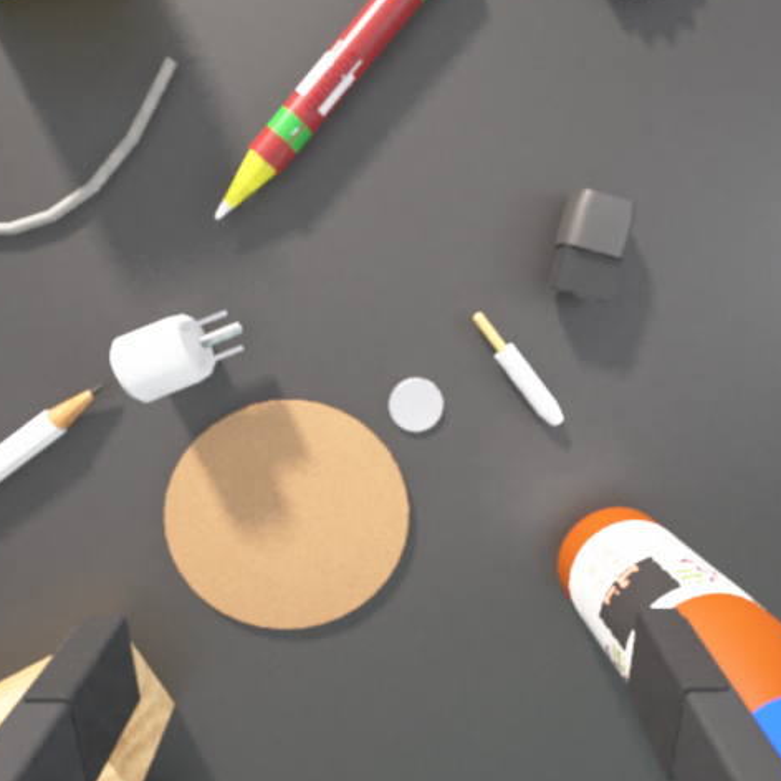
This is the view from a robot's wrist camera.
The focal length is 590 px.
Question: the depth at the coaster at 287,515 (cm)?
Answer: Approximately 23.5 centimetres.

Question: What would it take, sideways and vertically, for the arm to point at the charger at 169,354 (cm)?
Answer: You'd go 7.0 centimetres to the left and 4.2 centimetres up.

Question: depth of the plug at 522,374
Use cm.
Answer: It's about 23.1 centimetres away.

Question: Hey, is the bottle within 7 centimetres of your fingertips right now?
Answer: nope

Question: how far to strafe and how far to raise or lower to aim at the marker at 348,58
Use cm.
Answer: Go 1.4 centimetres to the left and 13.4 centimetres up.

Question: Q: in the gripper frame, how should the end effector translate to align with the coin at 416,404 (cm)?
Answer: 0.9 centimetres to the right and 1.1 centimetres up to line up with the coin at 416,404.

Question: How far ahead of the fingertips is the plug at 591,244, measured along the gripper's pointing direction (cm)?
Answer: 12.1 centimetres more.

